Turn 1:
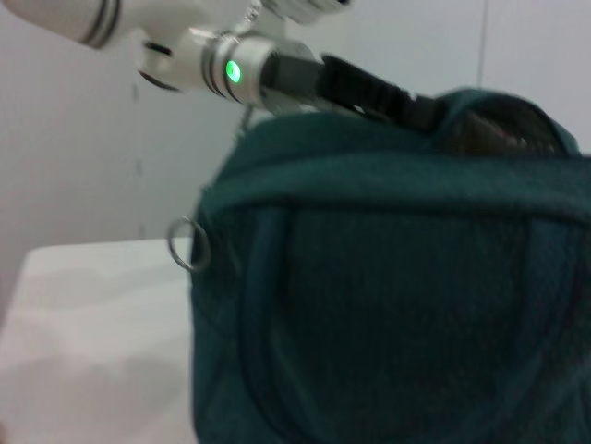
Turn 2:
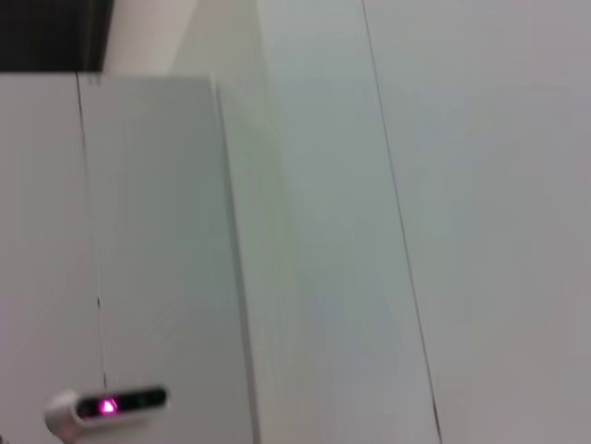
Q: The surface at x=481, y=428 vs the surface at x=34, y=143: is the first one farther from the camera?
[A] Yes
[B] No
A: [B]
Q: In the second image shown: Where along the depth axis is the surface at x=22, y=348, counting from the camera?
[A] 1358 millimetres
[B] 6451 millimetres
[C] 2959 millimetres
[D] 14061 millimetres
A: [A]
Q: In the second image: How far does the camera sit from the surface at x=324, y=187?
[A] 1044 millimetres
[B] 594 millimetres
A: [A]
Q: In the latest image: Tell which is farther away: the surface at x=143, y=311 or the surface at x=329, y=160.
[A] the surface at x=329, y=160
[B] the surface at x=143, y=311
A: [B]
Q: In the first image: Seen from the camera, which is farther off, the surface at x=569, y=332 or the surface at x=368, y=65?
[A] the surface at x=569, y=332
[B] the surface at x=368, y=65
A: [B]
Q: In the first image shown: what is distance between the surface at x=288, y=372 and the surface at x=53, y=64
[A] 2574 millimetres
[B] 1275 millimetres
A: [B]
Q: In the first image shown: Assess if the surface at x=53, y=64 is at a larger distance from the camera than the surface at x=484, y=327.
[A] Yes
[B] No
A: [A]
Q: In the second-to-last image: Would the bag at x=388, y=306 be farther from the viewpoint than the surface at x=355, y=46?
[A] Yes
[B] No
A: [B]
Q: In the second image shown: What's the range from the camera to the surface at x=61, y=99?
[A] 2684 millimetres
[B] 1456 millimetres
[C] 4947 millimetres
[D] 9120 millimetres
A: [B]
